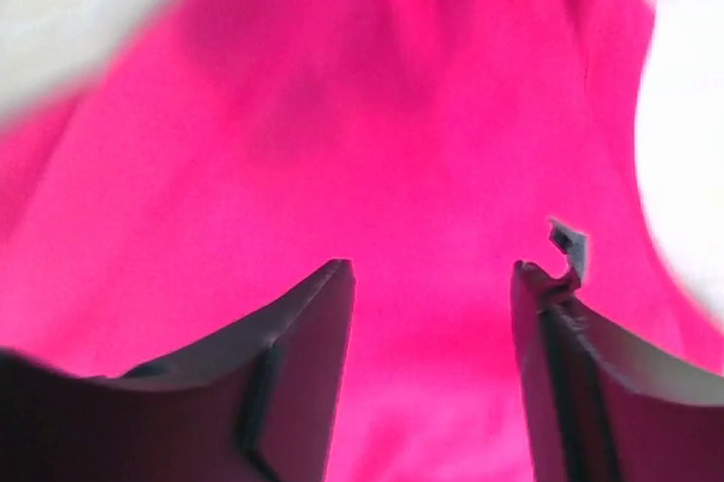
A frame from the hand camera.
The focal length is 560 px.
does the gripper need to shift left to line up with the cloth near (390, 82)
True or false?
True

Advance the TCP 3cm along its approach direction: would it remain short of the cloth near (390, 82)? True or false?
True

